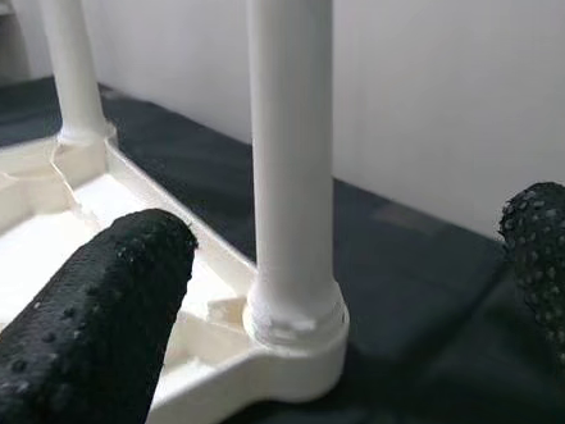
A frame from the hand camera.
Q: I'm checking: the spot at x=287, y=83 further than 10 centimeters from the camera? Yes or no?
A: yes
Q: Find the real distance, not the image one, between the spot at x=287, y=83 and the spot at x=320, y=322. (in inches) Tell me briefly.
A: The estimated distance from the spot at x=320, y=322 to the spot at x=287, y=83 is 5.7 inches.
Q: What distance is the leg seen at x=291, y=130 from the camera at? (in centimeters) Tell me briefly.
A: Relative to the camera, the leg seen at x=291, y=130 sits at a depth of 26.9 centimeters.
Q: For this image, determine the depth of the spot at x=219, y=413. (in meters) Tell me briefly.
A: Measured from the camera, the spot at x=219, y=413 is 0.309 meters away.
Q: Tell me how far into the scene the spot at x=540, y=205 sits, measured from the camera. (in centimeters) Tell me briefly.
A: The spot at x=540, y=205 is at a depth of 9.1 centimeters.
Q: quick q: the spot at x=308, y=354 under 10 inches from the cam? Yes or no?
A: no
